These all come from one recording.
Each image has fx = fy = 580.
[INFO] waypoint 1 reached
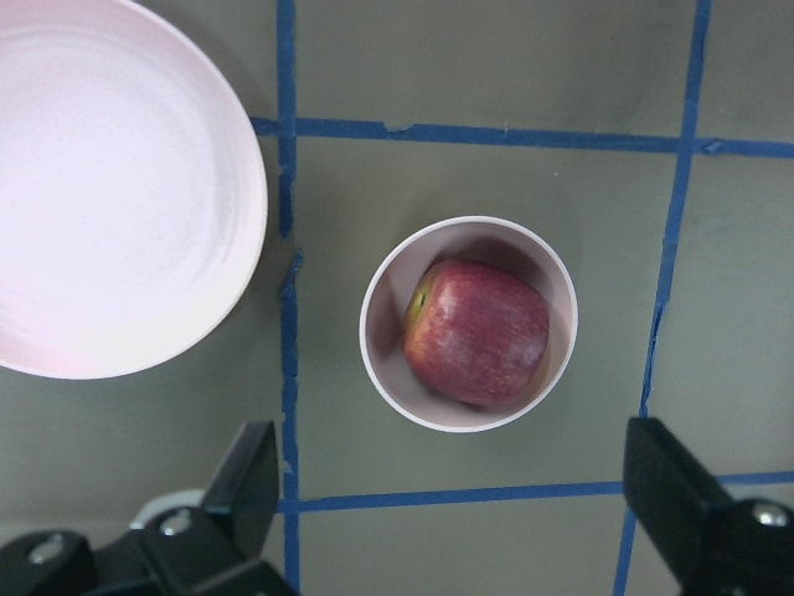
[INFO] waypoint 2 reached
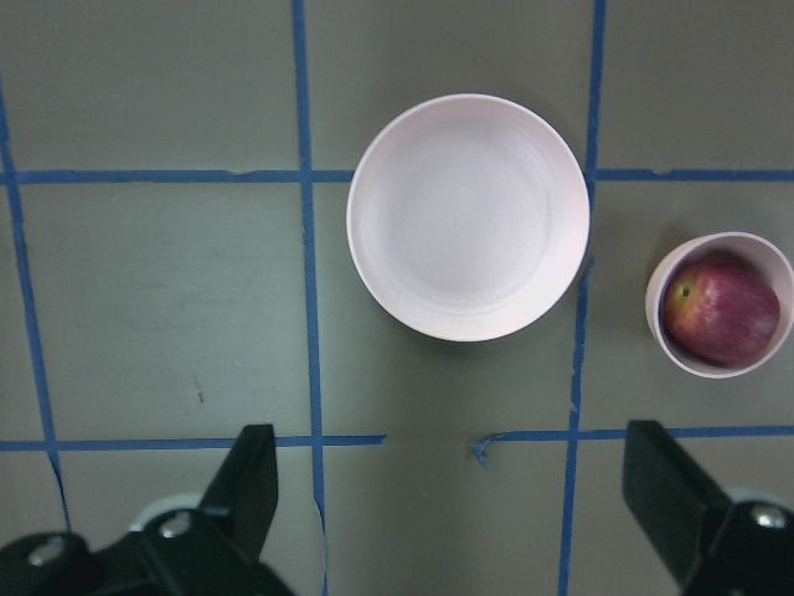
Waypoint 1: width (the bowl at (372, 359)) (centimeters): 12.0
